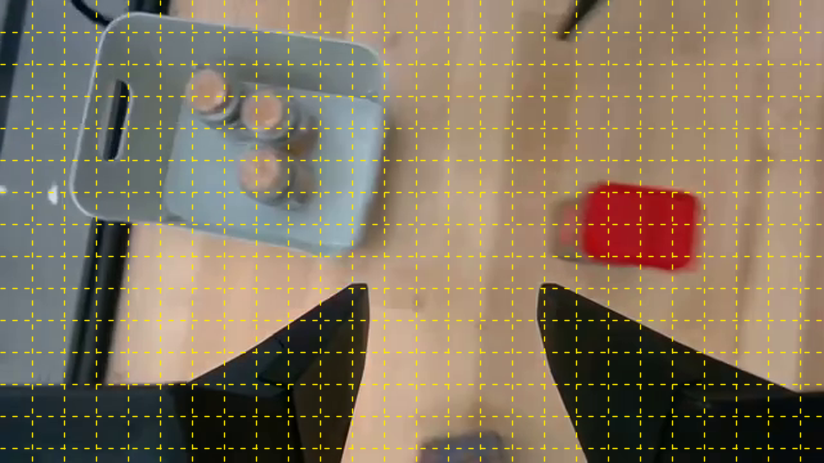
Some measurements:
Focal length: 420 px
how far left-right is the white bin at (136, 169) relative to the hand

Left 0.221 m.

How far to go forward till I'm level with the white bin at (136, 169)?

Approx. 0.211 m.

